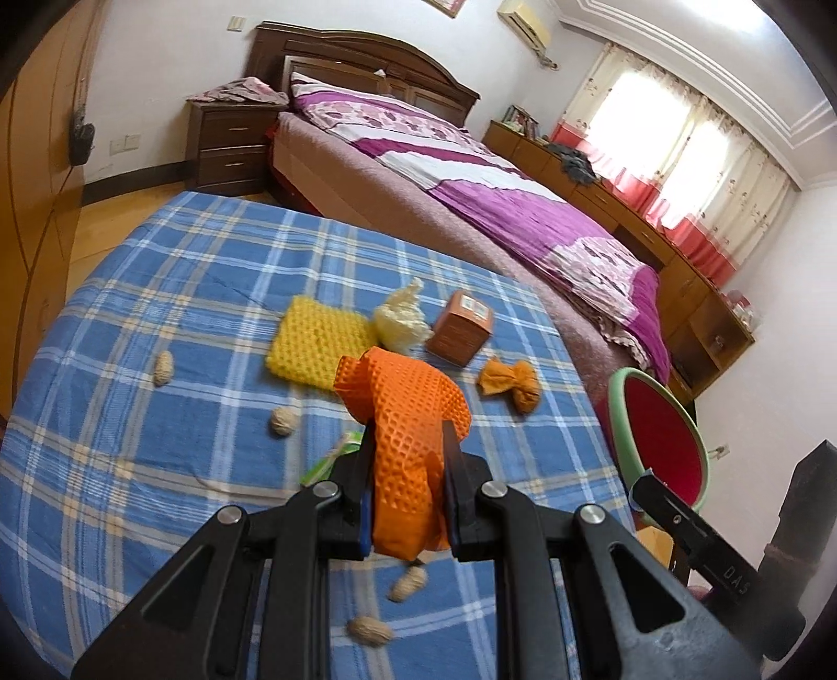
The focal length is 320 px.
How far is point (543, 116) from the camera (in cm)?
270.9
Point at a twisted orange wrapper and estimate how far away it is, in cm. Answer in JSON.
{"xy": [495, 378], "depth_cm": 29.5}
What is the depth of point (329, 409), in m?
0.221
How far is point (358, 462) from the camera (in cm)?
8.6
